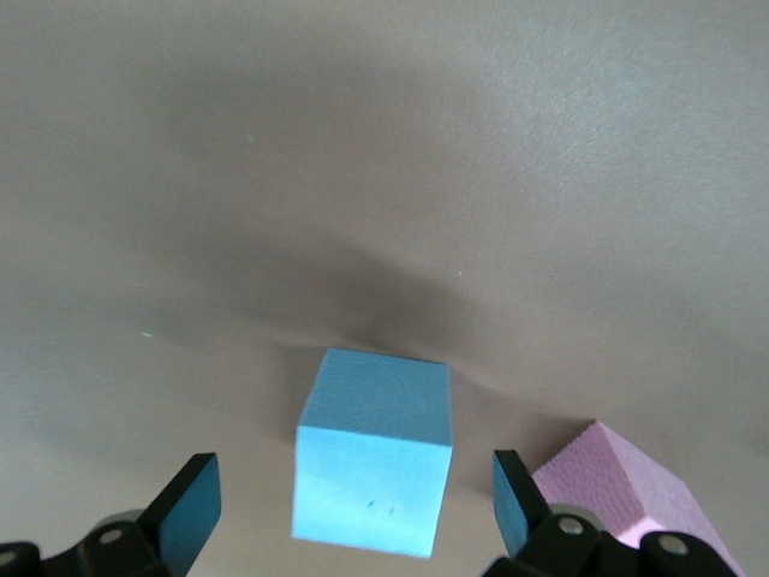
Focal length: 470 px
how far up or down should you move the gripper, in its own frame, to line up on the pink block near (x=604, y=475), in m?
0.027 down
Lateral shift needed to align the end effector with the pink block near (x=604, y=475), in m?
0.107 right
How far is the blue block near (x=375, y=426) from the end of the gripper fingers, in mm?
17
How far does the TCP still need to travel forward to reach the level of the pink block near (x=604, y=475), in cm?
3.7
